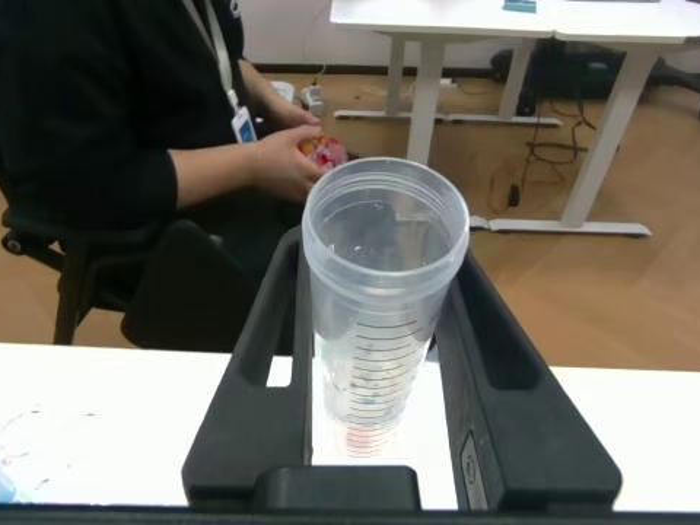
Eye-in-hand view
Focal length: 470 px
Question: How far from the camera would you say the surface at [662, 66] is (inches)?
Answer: 105.7 inches

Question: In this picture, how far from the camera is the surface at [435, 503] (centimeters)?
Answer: 31.5 centimeters

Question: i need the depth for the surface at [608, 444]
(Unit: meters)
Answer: 0.354 meters

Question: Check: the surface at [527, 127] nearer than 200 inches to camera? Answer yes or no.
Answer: yes

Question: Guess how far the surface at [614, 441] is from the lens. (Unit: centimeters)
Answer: 35.6 centimeters

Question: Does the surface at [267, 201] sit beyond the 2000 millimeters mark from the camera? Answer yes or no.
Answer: no

